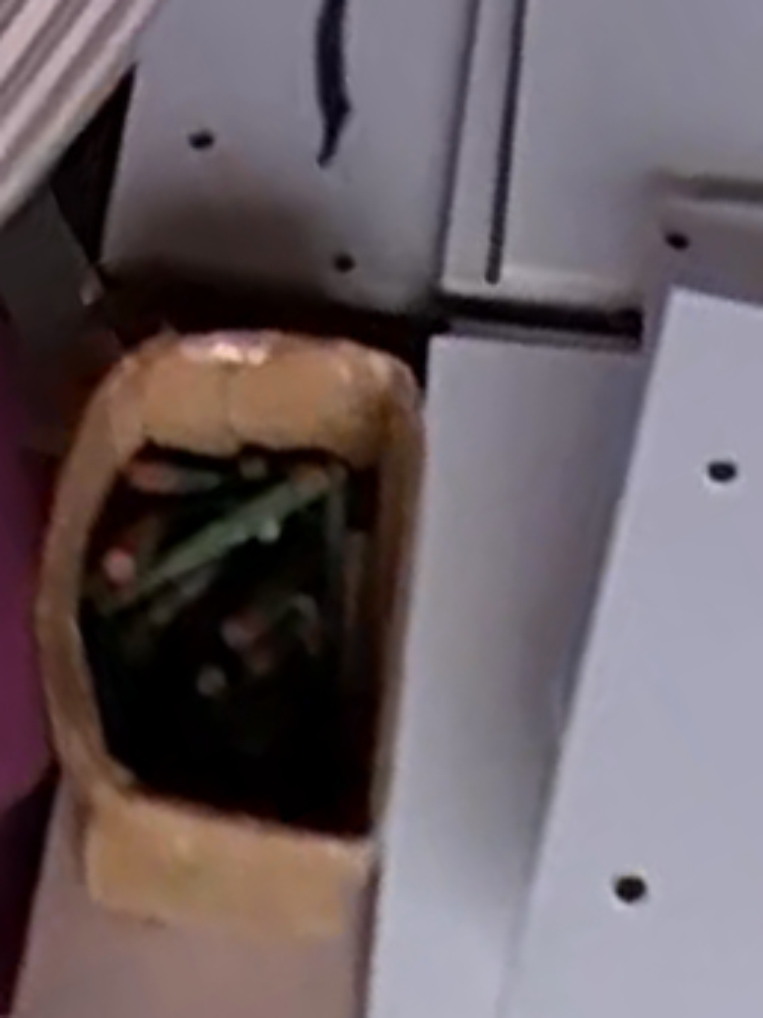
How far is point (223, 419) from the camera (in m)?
0.828
